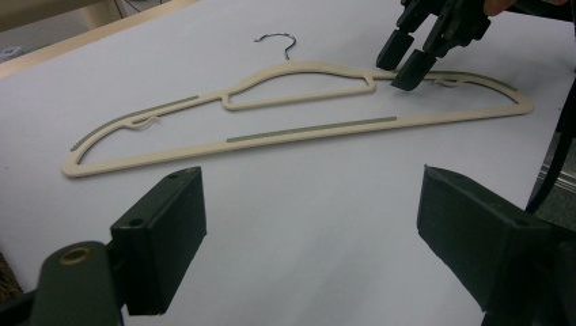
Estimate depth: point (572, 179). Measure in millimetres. 874 millimeters.
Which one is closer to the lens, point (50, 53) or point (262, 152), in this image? Point (262, 152).
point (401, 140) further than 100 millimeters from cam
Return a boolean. True
